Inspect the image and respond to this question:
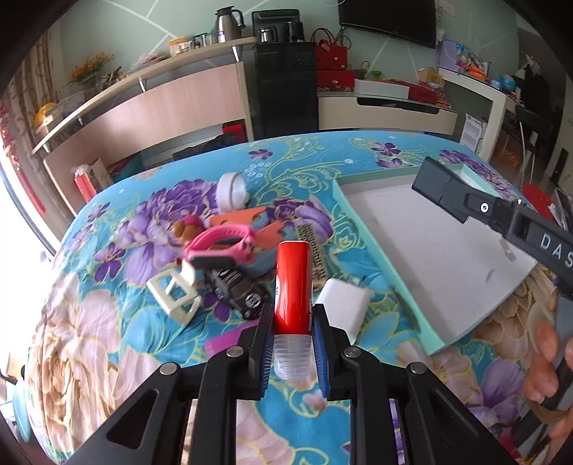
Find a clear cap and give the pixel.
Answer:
(292, 356)

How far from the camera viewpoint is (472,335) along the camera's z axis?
0.500 ft

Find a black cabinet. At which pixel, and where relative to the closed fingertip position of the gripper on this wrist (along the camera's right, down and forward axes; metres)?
(287, 89), offset (-0.021, -0.955, 0.866)

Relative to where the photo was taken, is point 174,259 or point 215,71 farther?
point 215,71

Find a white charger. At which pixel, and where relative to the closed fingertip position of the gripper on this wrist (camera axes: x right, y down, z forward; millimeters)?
(344, 308), offset (42, 9, 34)

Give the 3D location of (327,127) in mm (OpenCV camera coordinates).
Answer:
(237, -806, 1241)

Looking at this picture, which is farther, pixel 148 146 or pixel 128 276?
pixel 148 146

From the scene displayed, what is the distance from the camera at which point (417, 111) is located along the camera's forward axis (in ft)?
3.97

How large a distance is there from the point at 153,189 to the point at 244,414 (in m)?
0.40

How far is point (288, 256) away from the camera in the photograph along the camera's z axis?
11.5cm

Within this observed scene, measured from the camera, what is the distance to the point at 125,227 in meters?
0.28

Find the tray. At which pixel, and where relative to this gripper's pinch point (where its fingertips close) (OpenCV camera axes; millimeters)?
[362,229], offset (75, -59, 91)

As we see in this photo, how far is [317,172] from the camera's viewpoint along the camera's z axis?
0.33 meters

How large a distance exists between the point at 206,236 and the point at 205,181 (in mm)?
182

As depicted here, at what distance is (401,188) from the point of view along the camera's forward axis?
0.30 meters

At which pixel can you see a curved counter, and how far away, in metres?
(161, 104), 0.975 metres

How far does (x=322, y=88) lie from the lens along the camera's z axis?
117.0cm

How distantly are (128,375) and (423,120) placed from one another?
2.00m

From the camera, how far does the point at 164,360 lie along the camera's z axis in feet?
0.53

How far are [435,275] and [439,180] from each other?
0.389 feet

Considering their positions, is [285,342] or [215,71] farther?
[215,71]

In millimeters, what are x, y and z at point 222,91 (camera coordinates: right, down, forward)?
(-422, -997, 1044)

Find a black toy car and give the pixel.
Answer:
(236,290)
